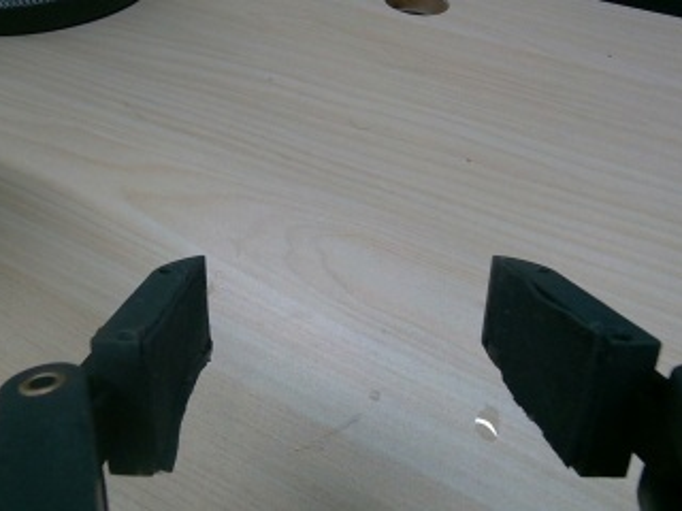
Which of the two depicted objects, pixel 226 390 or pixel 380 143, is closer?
pixel 226 390

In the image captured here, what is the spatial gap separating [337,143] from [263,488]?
6.52 inches

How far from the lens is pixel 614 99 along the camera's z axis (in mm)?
294

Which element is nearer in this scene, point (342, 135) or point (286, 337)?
point (286, 337)

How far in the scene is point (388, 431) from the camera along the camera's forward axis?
14.7 cm

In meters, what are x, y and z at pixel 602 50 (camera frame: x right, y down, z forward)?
(0.182, -0.144, 0.336)

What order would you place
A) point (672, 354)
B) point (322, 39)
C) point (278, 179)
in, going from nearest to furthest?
1. point (672, 354)
2. point (278, 179)
3. point (322, 39)

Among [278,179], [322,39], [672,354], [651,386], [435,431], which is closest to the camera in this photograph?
[651,386]

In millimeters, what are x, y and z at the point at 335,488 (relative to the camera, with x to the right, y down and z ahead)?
(-2, 68, 135)

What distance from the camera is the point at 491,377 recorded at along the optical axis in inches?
6.43

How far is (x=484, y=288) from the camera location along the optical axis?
0.619 ft

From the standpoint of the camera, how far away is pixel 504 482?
0.465ft

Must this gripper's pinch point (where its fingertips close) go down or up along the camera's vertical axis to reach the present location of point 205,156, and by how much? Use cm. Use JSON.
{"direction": "up", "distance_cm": 5.5}

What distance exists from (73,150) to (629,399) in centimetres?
23.8

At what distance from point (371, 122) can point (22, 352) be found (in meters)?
0.19

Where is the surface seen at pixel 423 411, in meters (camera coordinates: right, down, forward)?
(0.026, 0.051, 0.153)

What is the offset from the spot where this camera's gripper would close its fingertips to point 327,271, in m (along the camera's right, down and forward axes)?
(-0.006, 0.000, 0.073)

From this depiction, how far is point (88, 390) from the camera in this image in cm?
6.2

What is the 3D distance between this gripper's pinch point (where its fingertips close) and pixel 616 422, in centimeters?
6.0

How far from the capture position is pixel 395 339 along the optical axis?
169mm

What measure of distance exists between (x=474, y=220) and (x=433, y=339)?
0.07 meters

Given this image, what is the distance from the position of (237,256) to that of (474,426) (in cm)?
10.6

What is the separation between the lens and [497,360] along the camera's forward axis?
0.326 ft

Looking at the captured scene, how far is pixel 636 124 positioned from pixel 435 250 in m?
0.17

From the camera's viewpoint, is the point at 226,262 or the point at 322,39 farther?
the point at 322,39

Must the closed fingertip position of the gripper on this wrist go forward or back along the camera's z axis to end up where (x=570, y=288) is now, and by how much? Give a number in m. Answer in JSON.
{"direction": "back", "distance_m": 0.027}

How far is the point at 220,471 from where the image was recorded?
0.13 meters
